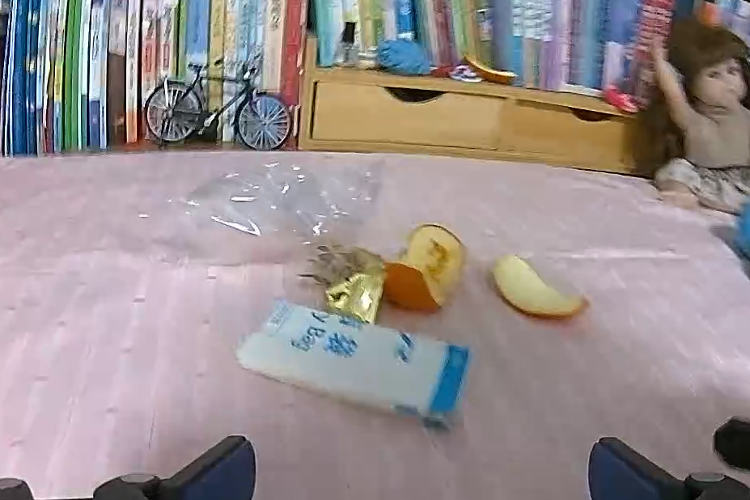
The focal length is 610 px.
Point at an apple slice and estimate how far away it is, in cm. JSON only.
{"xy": [521, 287], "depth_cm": 40.6}
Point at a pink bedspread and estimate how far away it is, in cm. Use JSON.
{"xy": [49, 327], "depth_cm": 30.5}
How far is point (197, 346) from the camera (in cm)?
31.5
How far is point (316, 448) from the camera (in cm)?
26.5
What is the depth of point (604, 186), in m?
0.69
